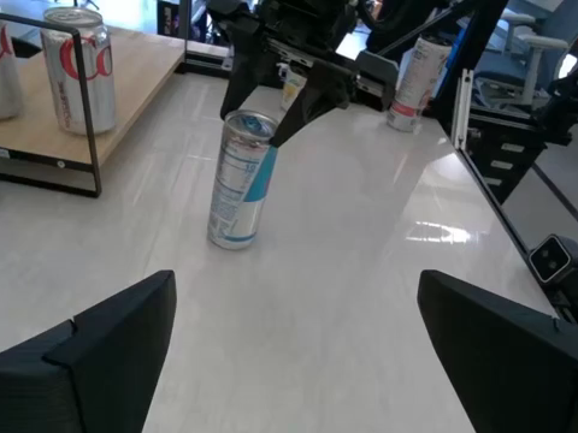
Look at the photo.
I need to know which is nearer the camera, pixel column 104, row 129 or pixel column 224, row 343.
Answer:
pixel column 224, row 343
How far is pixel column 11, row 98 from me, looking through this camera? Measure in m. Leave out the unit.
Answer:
0.416
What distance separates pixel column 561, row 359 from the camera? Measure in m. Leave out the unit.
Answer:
0.065
